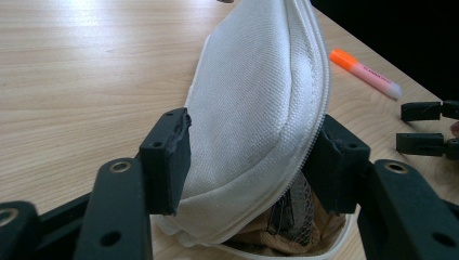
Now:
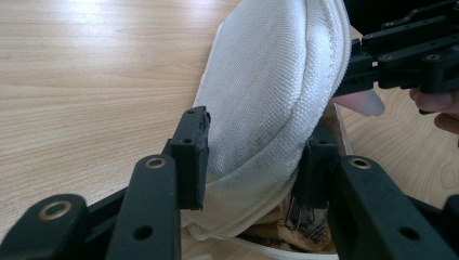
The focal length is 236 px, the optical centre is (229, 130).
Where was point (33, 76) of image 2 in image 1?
[27, 100]
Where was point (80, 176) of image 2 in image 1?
[71, 191]
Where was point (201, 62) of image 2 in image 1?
[189, 75]
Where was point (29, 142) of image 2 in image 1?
[23, 163]
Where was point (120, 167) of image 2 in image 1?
hidden
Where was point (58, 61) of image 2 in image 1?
[51, 84]
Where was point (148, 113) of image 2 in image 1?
[136, 128]
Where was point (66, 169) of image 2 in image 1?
[57, 186]
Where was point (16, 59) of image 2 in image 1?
[12, 85]
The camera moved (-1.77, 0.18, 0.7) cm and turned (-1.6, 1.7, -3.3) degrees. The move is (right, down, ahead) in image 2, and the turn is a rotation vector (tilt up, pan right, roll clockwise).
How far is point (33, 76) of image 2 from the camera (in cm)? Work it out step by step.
Same point in image 1: (27, 100)
Lens distortion: small
With the camera's turn undone = (27, 100) rotated by (1.6, -1.7, 3.3) degrees = (16, 80)
Parallax in x = 16 - 33 = -17 px
Pixels from centre = 16 - 229 = -213 px
Depth = (focal length * move right - pixels from centre * move ahead) / parallax = (236 * (-1.77) - (-213) * 0.7) / (-17) = (-417.72 - (-149.1)) / (-17) = -268.62 / (-17) = 15.8 cm
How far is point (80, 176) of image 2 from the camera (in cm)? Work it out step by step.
Same point in image 1: (71, 191)
Lens distortion: small
With the camera's turn undone = (71, 191) rotated by (1.6, -1.7, 3.3) degrees = (59, 176)
Parallax in x = 59 - 80 = -21 px
Pixels from centre = 59 - 229 = -170 px
Depth = (focal length * move right - pixels from centre * move ahead) / parallax = (236 * (-1.77) - (-170) * 0.7) / (-21) = (-417.72 - (-119)) / (-21) = -298.72 / (-21) = 14.2 cm
